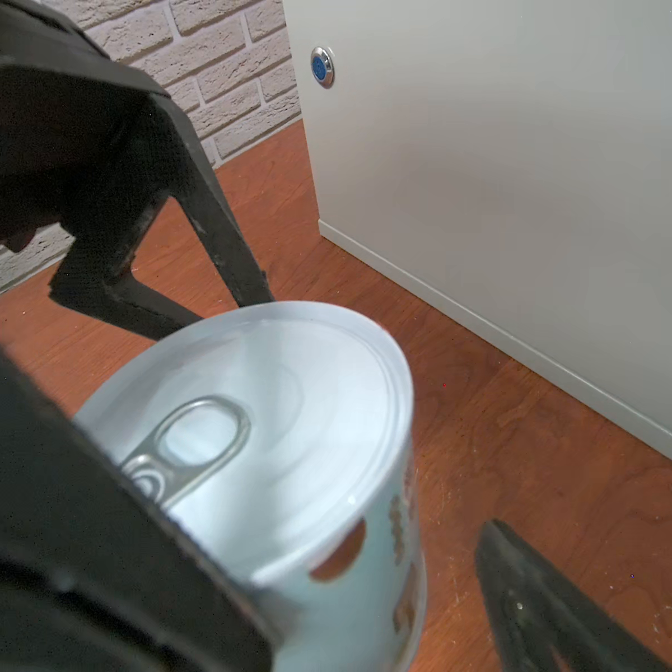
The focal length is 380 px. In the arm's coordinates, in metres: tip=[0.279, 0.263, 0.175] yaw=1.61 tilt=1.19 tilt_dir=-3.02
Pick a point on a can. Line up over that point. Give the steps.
Can: pixel (251, 421)
Going straight down, the gripper lands at: (293, 543)
Error right in the picture ≈ 0.001 m
Error up in the picture ≈ 0.010 m
Picture right, in the arm's axes = (cos(yaw), sin(yaw)) = (cos(1.61), sin(1.61)) = (-0.039, 0.999)
Picture up, in the arm's axes = (-sin(yaw), cos(yaw)) = (-0.999, -0.039)
Move = error right × picture right + error up × picture up = 0.001 × (-0.039, 0.999) + 0.010 × (-0.999, -0.039) = (-0.010, 0.001) m
Target = tip + move = (0.279, 0.263) + (-0.010, 0.001) = (0.269, 0.264) m
Distance to move = √((-0.010)² + 0.001²) = 0.010 m
Already lined up (within 0.02 m)? 0.010 < 0.02, so yes
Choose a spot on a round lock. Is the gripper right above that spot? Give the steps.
Round lock: pixel (322, 66)
Going straight down, the gripper lands at: (293, 543)
Error right in the picture ≈ 0.024 m
Error up in the picture ≈ 0.314 m
Picture right, in the arm's axes = (cos(yaw), sin(yaw)) = (cos(1.61), sin(1.61)) = (-0.039, 0.999)
Picture up, in the arm's axes = (-sin(yaw), cos(yaw)) = (-0.999, -0.039)
Move = error right × picture right + error up × picture up = 0.024 × (-0.039, 0.999) + 0.314 × (-0.999, -0.039) = (-0.315, 0.012) m
Target = tip + move = (0.279, 0.263) + (-0.315, 0.012) = (-0.036, 0.275) m
Distance to move = √((-0.315)² + 0.012²) = 0.315 m
Lined up (within 0.02 m)? 0.315 ≥ 0.02, so no
